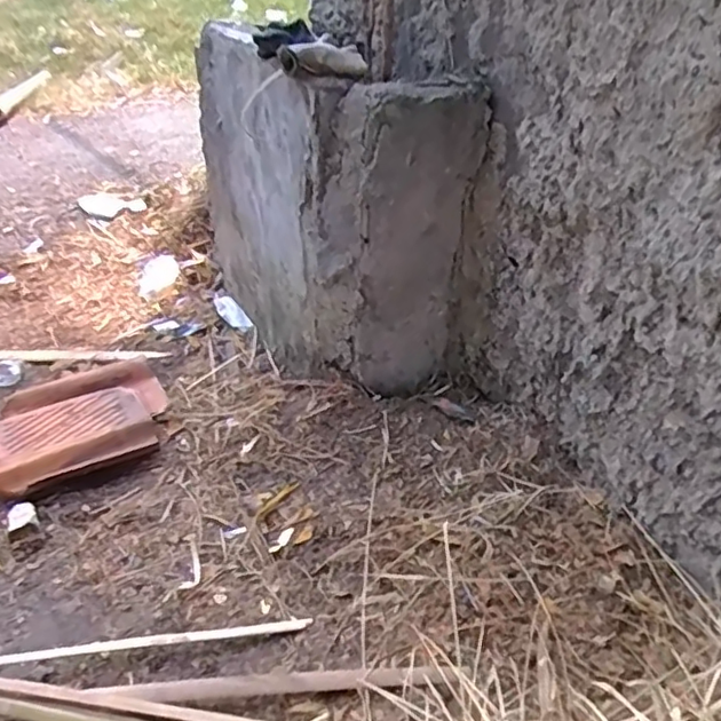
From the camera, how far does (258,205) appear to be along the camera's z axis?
4.542ft

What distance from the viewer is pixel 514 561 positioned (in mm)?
1023

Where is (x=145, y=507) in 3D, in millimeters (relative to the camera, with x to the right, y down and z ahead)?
(-364, 249, 1168)

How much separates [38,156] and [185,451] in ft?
5.330

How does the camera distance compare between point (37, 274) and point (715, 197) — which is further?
point (37, 274)

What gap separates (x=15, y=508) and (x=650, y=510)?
39.90 inches

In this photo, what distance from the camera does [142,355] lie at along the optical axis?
5.001 feet

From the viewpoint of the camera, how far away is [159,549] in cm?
109.3

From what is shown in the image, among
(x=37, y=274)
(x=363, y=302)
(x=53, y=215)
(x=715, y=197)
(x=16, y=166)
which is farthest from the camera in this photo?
(x=16, y=166)

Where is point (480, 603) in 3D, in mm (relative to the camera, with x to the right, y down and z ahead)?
(169, 344, 976)

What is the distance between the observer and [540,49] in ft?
3.291

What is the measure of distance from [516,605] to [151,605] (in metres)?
0.531

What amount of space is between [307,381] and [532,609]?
1.943ft

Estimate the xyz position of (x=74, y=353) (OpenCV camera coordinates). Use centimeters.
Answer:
(-63.4, -1.7, 153.1)

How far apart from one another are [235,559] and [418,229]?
0.619m

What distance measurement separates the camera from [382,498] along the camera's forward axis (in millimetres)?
1122

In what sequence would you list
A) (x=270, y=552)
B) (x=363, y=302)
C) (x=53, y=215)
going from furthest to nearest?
(x=53, y=215), (x=363, y=302), (x=270, y=552)

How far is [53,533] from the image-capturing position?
1.132 meters

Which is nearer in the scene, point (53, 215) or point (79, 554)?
point (79, 554)

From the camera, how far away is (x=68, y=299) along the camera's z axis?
1720 millimetres

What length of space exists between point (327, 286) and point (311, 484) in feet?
1.123

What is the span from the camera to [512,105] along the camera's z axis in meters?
1.080

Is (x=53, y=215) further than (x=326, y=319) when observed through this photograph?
Yes
